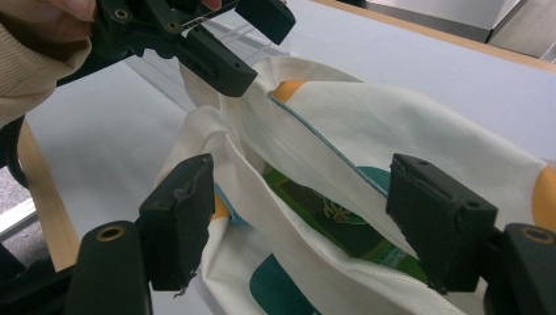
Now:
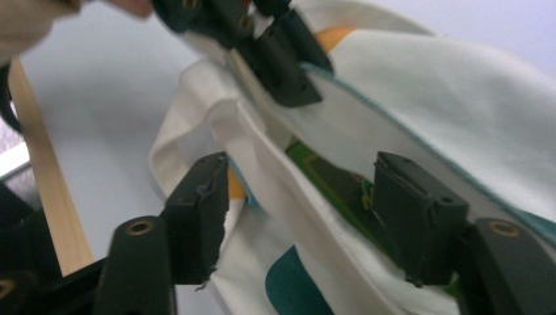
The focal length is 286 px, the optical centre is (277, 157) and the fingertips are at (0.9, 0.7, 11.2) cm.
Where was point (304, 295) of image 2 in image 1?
[285, 295]
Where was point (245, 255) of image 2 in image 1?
[232, 264]
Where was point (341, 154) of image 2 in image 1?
[303, 174]
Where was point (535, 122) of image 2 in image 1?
[442, 138]
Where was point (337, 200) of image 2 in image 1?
[304, 212]
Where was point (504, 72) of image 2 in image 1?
[413, 104]
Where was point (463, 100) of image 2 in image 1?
[389, 126]
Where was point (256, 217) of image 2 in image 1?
[240, 233]
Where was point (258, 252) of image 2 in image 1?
[244, 262]
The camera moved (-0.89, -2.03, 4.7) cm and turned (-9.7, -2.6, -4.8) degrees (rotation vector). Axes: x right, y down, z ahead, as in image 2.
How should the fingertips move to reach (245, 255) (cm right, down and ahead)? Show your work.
Match in image 1: (232, 264)
Lens distortion: small
Corrected for the turn = (232, 264) rotated by (9.7, 2.6, 4.8) degrees = (241, 208)
Parallax in y = 208 - 255 = -47 px
Pixels from centre = 208 - 157 = 51 px
Depth = (focal length · move down - pixels from centre · move ahead) / parallax = (286 · (-2.03) - 51 · 4.7) / (-47) = (-580.58 - 239.7) / (-47) = -820.28 / (-47) = 17.5 cm
Right of the camera = (x - centre x) · depth / focal length = (245 - 277) · 17.5 / 286 = -2.0 cm
Down from the camera = (y - centre y) · depth / focal length = (255 - 157) · 17.5 / 286 = 6.0 cm
Offset = (right, down, depth) - fingertips = (-2.0, 6.0, 17.5) - (0.9, 0.7, 11.2) = (-2.9, 5.3, 6.3) cm
Is that point where the fingertips would close? no
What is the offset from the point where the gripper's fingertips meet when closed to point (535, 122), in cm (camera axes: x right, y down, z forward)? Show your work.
Match in image 1: (442, 138)
Lens distortion: small
Corrected for the turn = (442, 138) rotated by (9.7, 2.6, 4.8) degrees = (467, 102)
Parallax in x = 467 - 535 = -68 px
Pixels from centre = 467 - 277 = 190 px
Depth = (focal length · move right - pixels from centre · move ahead) / parallax = (286 · (-0.89) - 190 · 4.7) / (-68) = (-254.54 - 893) / (-68) = -1147.54 / (-68) = 16.9 cm
Right of the camera ≈ 15.4 cm
Down from the camera ≈ -2.0 cm
Offset = (right, down, depth) - fingertips = (15.4, -2.0, 16.9) - (0.9, 0.7, 11.2) = (14.5, -2.7, 5.7) cm
Is that point where the fingertips would close? no
